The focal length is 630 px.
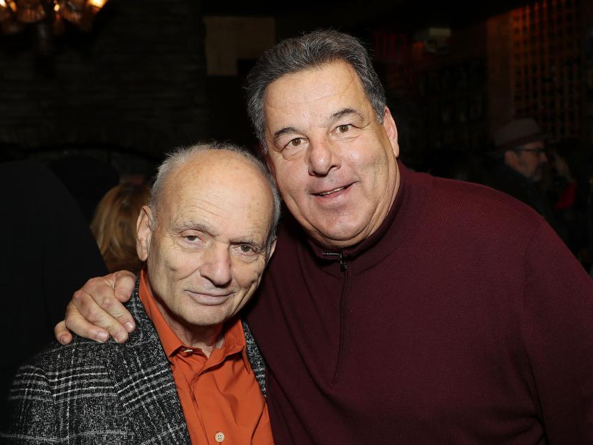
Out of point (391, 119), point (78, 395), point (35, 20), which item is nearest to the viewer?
point (78, 395)

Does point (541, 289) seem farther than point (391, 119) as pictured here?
No

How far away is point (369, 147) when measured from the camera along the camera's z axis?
1.55 metres

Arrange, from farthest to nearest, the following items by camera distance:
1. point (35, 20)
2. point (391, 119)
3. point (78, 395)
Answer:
point (35, 20), point (391, 119), point (78, 395)

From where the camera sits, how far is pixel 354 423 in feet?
4.78

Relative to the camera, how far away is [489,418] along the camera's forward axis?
4.70 ft

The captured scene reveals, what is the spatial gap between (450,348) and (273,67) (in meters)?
0.80

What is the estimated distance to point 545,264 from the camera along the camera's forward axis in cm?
141

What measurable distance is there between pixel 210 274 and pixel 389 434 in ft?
1.79

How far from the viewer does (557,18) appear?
244 inches

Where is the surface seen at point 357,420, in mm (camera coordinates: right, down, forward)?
(140, 454, 1450)

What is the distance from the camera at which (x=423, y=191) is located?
159 centimetres

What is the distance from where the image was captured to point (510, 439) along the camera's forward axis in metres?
1.48

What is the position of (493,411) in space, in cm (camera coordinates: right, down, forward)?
(45, 43, 143)

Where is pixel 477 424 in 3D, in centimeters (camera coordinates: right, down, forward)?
(41, 46, 143)

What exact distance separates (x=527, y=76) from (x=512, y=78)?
275 mm

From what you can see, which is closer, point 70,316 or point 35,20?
point 70,316

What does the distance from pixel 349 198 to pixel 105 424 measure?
29.8 inches

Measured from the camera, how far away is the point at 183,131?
6925 millimetres

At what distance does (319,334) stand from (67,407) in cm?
61

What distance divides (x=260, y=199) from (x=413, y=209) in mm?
378

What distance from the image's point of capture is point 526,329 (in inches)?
55.2
